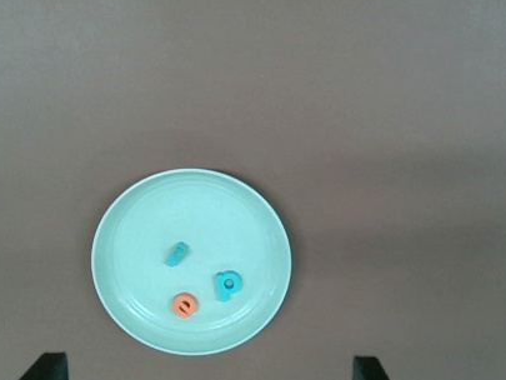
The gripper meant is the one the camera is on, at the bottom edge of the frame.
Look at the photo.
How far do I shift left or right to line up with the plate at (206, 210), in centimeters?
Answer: It's 2.7 centimeters left.
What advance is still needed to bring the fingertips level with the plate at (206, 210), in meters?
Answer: The plate at (206, 210) is 0.331 meters ahead.
